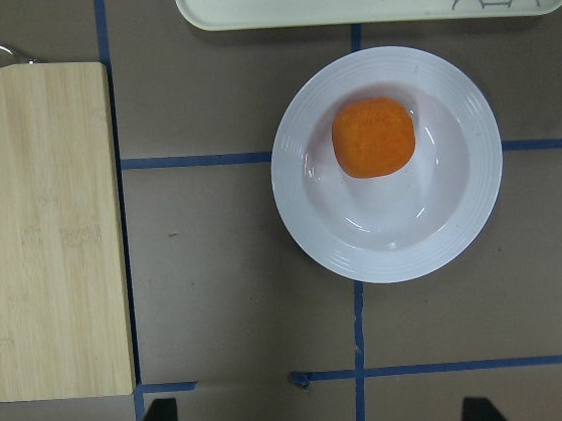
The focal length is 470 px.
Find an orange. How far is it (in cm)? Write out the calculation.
Position in the image: (373, 135)
Edge pixels: (332, 144), (414, 131)
Size in pixels = sqrt((414 - 332)^2 + (144 - 131)^2) = 83 px
Physical size ≈ 7.2 cm
Distance from the camera = focal length * physical size / size in pixels = 470 * 7.2 / 83 = 40.8 cm
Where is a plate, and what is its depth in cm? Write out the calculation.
Position in the image: (395, 226)
Edge pixels: (387, 47), (387, 281)
Size in pixels = 281 - 47 = 234 px
Physical size ≈ 22.0 cm
Distance from the camera = focal length * physical size / size in pixels = 470 * 22.0 / 234 = 44.2 cm
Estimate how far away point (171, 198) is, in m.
0.467
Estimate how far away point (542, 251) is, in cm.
49.9
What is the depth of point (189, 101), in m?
0.452
